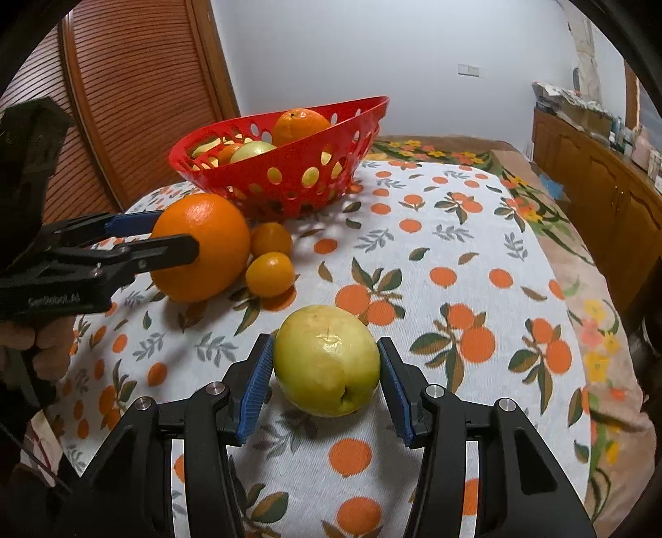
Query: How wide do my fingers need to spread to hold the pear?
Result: 46 millimetres.
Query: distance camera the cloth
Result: 193 millimetres.
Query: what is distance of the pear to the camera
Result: 94 millimetres.
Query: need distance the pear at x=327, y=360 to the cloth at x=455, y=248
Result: 157 millimetres.
